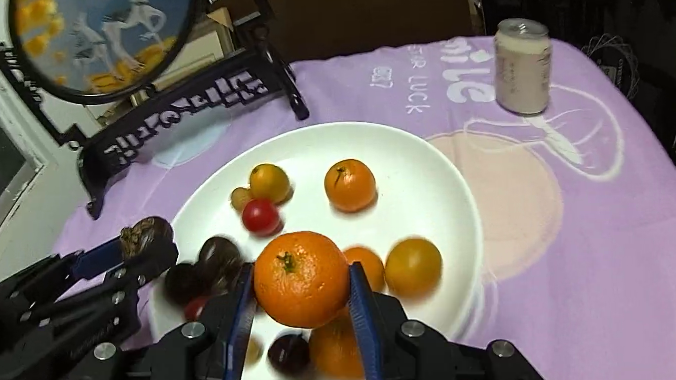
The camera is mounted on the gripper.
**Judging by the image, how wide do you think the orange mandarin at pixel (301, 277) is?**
Looks like 3.5 centimetres.

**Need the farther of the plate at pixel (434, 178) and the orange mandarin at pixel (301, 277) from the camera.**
The farther one is the plate.

